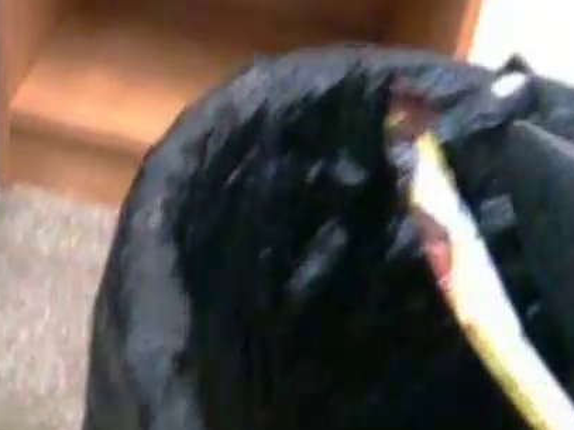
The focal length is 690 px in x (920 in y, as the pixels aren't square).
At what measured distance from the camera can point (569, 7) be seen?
2.780 ft

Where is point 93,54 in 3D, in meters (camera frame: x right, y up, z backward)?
(-0.203, 0.127, -0.701)

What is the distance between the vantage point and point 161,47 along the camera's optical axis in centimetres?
74.5

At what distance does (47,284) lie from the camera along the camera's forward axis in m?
0.552

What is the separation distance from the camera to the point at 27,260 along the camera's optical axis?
0.562m

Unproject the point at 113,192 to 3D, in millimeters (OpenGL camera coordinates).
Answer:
(-162, 16, -630)

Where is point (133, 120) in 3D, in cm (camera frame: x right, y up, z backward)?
(-14.6, 6.7, -63.9)

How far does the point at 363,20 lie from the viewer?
0.868m

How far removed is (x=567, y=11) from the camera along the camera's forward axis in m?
0.849

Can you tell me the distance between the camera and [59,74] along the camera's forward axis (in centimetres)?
66.0

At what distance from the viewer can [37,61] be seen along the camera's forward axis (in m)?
0.663

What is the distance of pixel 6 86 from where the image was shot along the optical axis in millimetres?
591
